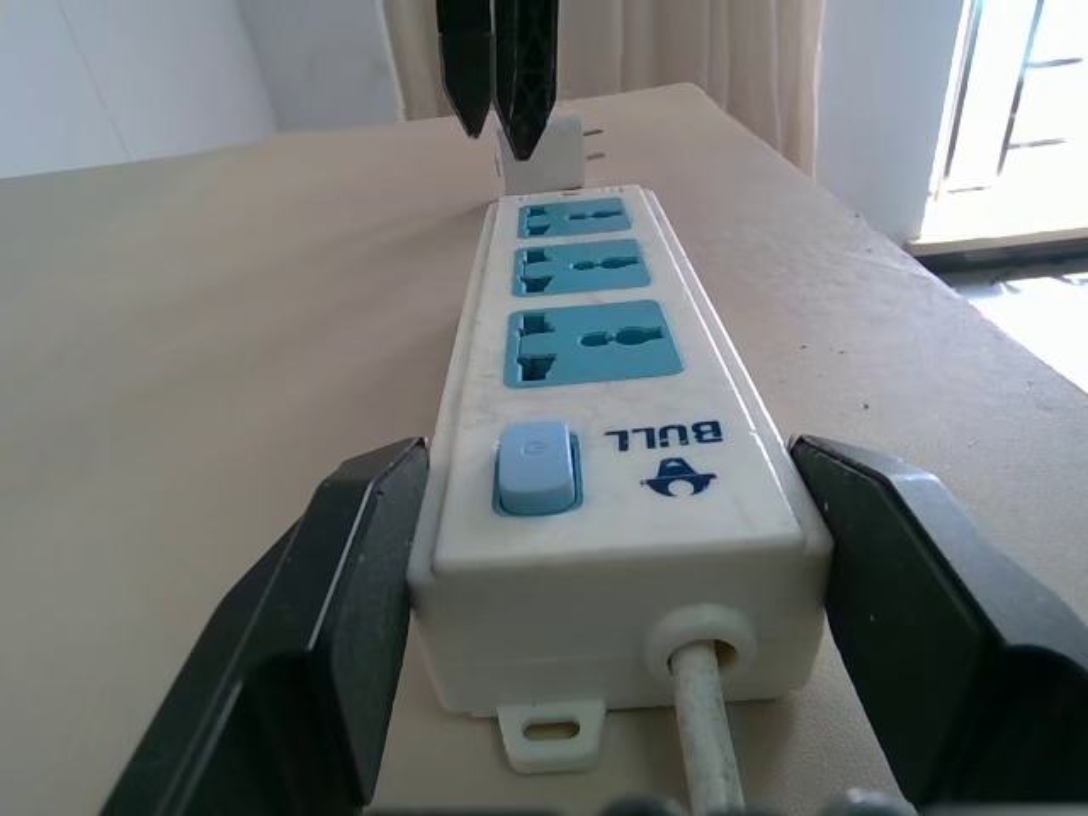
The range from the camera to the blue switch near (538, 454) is 98 millimeters.
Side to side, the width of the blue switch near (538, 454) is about 11 millimeters.
